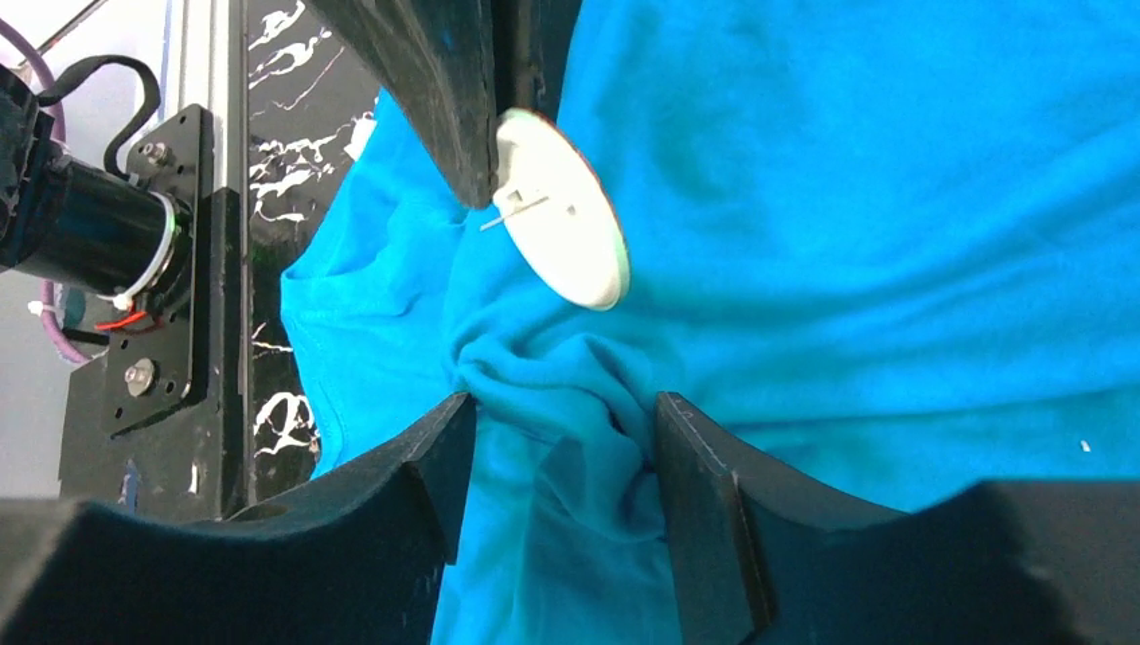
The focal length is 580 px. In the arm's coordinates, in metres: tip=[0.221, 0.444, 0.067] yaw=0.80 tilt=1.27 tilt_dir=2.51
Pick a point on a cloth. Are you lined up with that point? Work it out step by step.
Cloth: at (865, 157)
Where the gripper would land if it went straight down: (540, 397)
Offset right in the image ≈ 0.089 m
Offset up in the image ≈ 0.074 m
Image right, in the arm's axes = (cos(yaw), sin(yaw)) = (cos(0.80), sin(0.80)) = (0.697, 0.717)
Image up, in the arm's axes = (-sin(yaw), cos(yaw)) = (-0.717, 0.697)
Move = offset right × image right + offset up × image up = 0.089 × (0.697, 0.717) + 0.074 × (-0.717, 0.697) = (0.009, 0.115) m
Goal = tip + move = (0.221, 0.444) + (0.009, 0.115) = (0.230, 0.559) m
Length of the move = √(0.009² + 0.115²) = 0.115 m
Lined up (within 0.02 m)? 0.115 ≥ 0.02, so no
